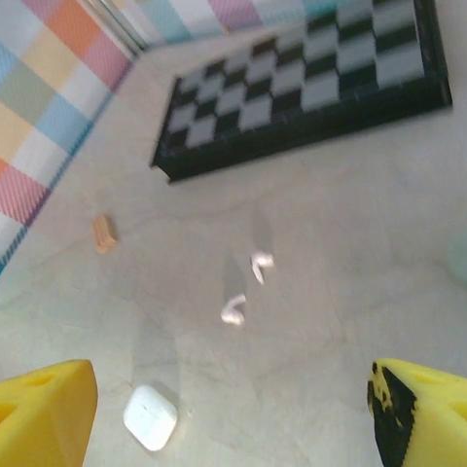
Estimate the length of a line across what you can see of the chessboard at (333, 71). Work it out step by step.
True size ≈ 35.0 cm
Opposite edges: (165, 117), (440, 42)
Size in pixels = √((440 − 165)² + (117 − 42)²) = 285 px
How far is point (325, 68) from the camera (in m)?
0.425
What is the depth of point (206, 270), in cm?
43.5
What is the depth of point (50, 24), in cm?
73.8
